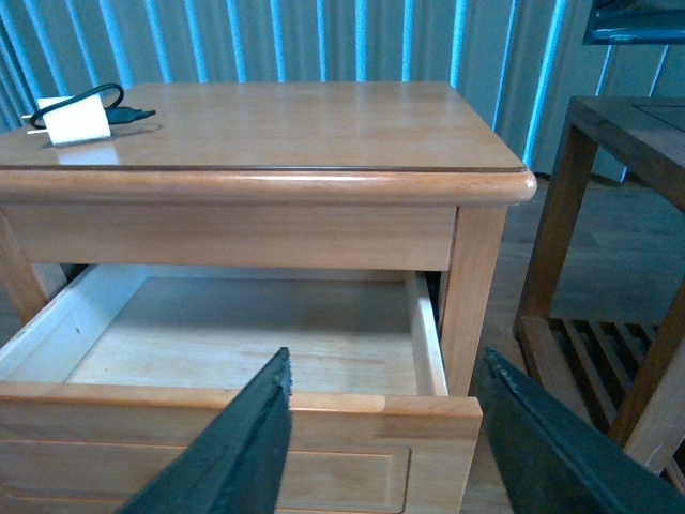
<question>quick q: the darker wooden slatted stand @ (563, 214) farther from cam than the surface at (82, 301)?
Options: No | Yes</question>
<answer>Yes</answer>
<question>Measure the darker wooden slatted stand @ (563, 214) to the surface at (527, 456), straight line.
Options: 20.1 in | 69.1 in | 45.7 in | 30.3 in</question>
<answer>30.3 in</answer>
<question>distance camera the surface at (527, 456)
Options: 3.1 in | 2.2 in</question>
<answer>3.1 in</answer>
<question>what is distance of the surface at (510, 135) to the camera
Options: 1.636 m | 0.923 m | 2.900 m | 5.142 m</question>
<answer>1.636 m</answer>
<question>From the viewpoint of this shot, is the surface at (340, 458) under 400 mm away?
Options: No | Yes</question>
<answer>Yes</answer>
